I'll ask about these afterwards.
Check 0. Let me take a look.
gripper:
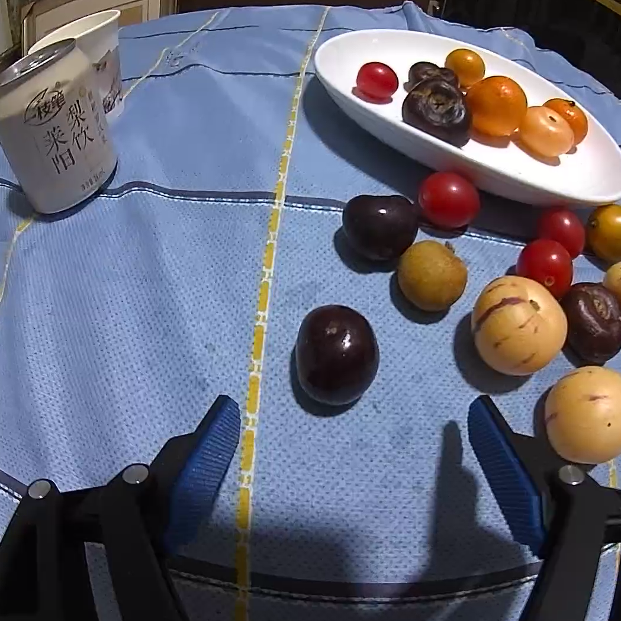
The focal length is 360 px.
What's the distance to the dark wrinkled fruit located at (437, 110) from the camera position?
About 7.4 inches.

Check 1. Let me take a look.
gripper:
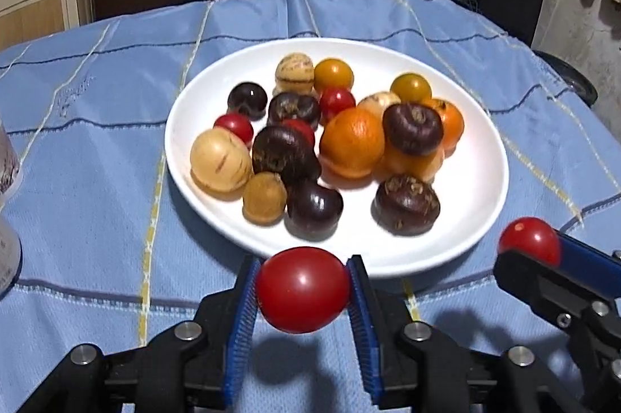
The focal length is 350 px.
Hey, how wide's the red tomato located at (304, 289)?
About 1.2 inches.

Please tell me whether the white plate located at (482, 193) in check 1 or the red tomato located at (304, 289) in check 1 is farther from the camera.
The white plate.

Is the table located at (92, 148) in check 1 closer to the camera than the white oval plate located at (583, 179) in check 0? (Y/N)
N.

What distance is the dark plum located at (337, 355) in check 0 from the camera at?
About 4.3 inches.

